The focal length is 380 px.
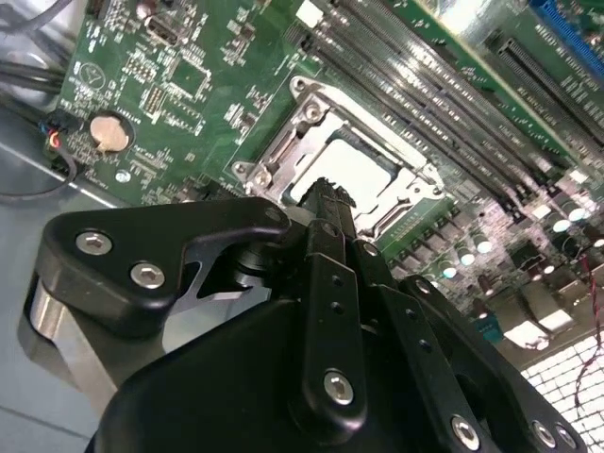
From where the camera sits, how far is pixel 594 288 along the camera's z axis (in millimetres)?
198

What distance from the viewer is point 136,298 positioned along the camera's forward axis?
0.214 feet

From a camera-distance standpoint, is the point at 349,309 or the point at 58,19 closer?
the point at 349,309

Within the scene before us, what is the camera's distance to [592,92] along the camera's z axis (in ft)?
0.561

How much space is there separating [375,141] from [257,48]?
0.071 meters

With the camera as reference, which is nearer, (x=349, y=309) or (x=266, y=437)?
(x=266, y=437)

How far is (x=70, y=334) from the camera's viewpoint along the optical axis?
0.068 meters

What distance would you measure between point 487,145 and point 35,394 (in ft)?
0.739

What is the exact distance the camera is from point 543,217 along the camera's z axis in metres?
0.210

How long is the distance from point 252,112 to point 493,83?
0.355ft

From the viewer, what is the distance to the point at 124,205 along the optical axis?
8.88 inches

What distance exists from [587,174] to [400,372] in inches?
6.02

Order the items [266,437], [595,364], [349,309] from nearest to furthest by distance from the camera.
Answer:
[266,437], [349,309], [595,364]

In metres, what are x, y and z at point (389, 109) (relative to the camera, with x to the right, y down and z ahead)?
(0.043, -0.056, 0.180)

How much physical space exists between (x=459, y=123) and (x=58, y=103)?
0.668 feet

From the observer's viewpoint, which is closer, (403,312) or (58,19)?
(403,312)

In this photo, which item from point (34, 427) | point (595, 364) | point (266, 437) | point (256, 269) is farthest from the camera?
point (595, 364)

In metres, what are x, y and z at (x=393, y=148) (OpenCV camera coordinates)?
(0.047, -0.039, 0.191)

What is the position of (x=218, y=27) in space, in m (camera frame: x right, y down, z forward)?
(-0.037, -0.088, 0.167)

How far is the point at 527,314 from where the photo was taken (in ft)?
0.737

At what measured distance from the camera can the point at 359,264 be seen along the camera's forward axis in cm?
11.4

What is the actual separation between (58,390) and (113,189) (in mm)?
116

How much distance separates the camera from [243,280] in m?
0.107
